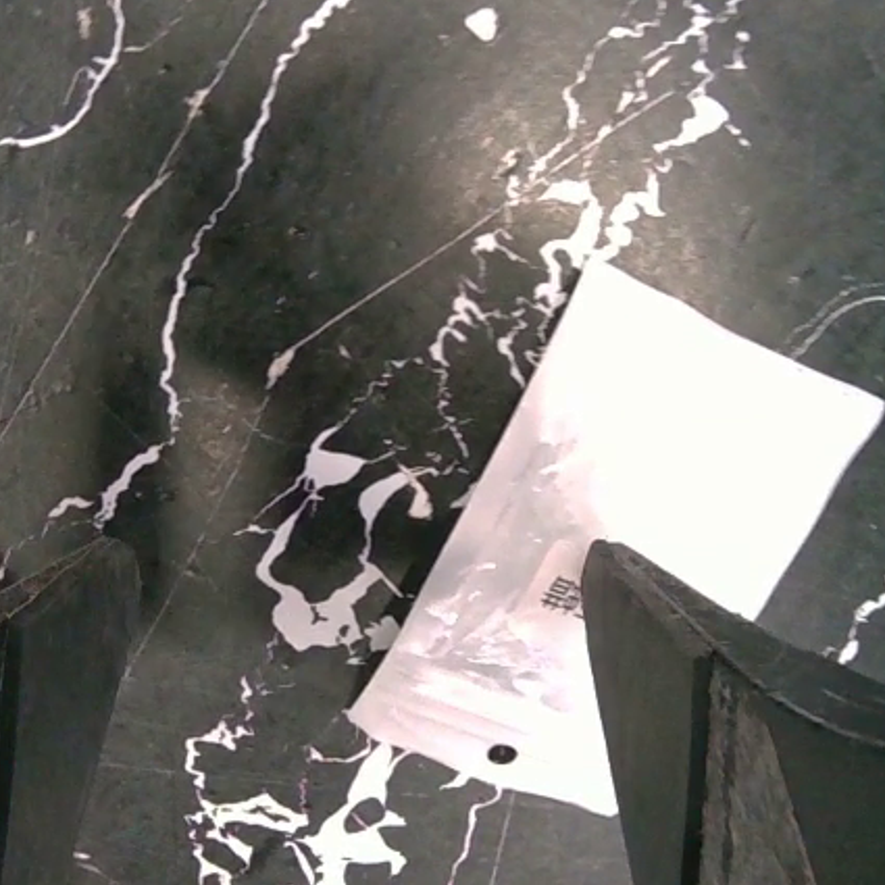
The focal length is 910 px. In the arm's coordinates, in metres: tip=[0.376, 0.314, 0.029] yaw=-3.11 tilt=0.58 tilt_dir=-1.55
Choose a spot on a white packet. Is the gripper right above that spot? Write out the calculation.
White packet: at (677, 444)
Where the gripper would land: (355, 534)
Offset right in the image ≈ 0.056 m
Offset up in the image ≈ 0.015 m
Image right, in the arm's axes = (cos(yaw), sin(yaw)) = (cos(-3.11), sin(-3.11)) = (-1.000, -0.032)
Image up, in the arm's axes = (-sin(yaw), cos(yaw)) = (0.032, -1.000)
Move = offset right * image right + offset up * image up = 0.056 * (-1.000, -0.032) + 0.015 * (0.032, -1.000) = (-0.056, -0.017) m
Goal = tip + move = (0.376, 0.314) + (-0.056, -0.017) = (0.320, 0.297) m
Length of the move = sqrt((-0.056)^2 + (-0.017)^2) = 0.059 m
Lined up (within 0.02 m)? 0.059 >= 0.02, so no
